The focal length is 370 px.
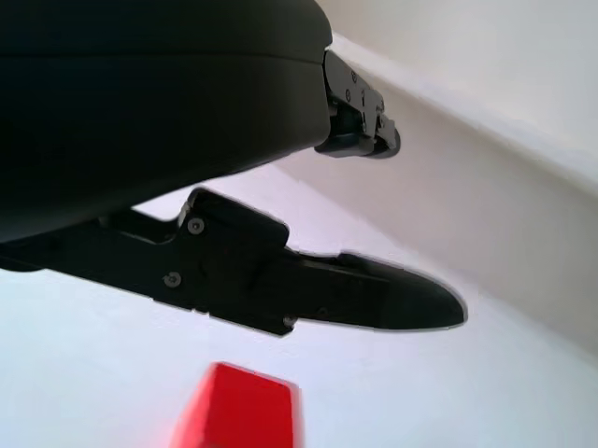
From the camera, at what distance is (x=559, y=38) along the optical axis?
392mm

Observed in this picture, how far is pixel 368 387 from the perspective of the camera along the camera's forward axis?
12.47 inches

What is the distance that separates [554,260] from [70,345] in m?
0.511

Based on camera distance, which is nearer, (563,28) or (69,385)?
(69,385)

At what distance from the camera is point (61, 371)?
10.36 inches

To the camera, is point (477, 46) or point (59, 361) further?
point (477, 46)

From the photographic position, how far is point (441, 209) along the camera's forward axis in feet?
1.505

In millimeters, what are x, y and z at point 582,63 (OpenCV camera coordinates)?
(308, -170, 394)

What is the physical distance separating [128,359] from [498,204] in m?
0.431

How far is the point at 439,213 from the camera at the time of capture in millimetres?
459

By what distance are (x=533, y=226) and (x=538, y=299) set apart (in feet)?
0.295

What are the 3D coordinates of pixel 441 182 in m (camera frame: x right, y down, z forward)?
(0.179, -0.048, 0.456)

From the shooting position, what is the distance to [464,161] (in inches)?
17.72

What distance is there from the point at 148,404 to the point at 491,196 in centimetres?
42.5

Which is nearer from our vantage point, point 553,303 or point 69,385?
point 69,385

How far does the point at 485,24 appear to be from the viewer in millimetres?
414

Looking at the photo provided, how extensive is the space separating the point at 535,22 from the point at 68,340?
54.2cm

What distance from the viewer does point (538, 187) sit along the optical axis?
43.7cm

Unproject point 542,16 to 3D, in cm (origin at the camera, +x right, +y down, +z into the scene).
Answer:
(26.1, -21.9, 38.9)

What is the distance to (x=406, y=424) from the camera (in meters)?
0.306

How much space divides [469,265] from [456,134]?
0.164 meters
